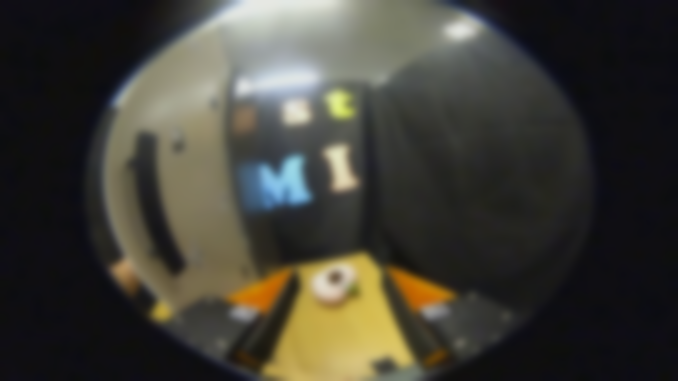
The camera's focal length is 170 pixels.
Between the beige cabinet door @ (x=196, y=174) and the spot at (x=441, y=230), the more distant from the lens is the spot at (x=441, y=230).
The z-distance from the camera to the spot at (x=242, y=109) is 40.2 cm.
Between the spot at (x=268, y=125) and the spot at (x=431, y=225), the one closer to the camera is the spot at (x=431, y=225).
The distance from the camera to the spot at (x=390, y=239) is 92.7 cm.
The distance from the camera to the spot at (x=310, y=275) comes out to 66.8 cm.
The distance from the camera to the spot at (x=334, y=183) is 96.4 cm.
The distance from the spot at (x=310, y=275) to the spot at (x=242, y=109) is 78.2 cm.
